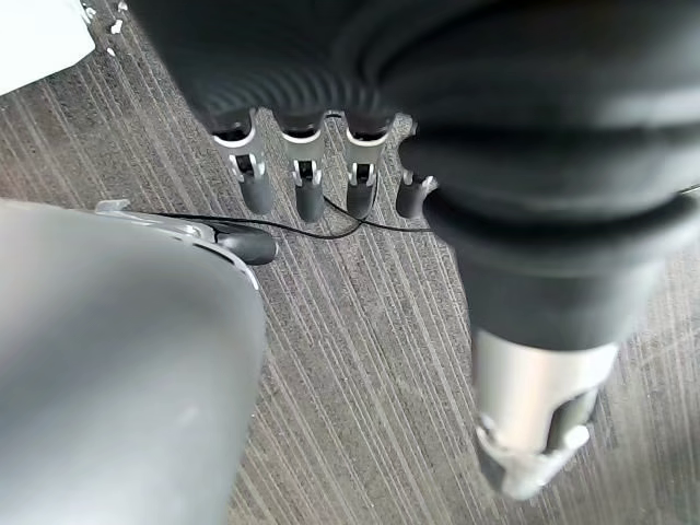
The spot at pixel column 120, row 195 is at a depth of 549 millimeters.
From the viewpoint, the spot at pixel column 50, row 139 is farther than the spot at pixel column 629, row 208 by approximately 472 millimeters.
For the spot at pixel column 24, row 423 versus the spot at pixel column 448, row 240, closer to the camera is the spot at pixel column 448, row 240.
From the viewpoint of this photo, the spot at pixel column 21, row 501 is 101 millimeters away.
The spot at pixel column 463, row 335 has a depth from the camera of 726 millimeters.
